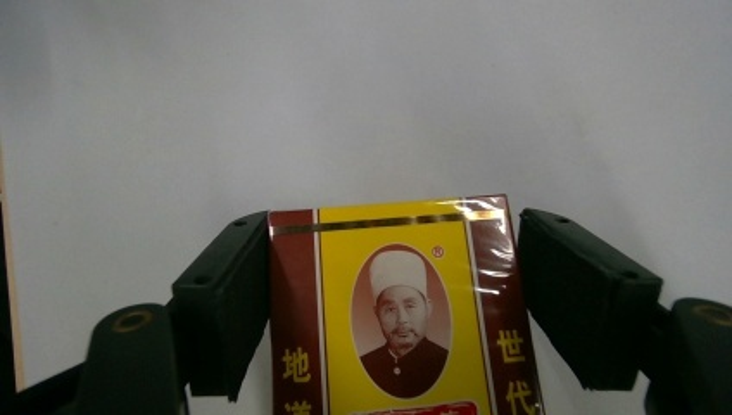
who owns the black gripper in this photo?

can't tell from the photo

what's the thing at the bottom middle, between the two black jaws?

a yellow and dark red box

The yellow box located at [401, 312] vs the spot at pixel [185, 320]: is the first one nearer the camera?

no

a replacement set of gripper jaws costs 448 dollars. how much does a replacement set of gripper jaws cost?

a replacement set costs 448 dollars.

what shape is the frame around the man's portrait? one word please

oval

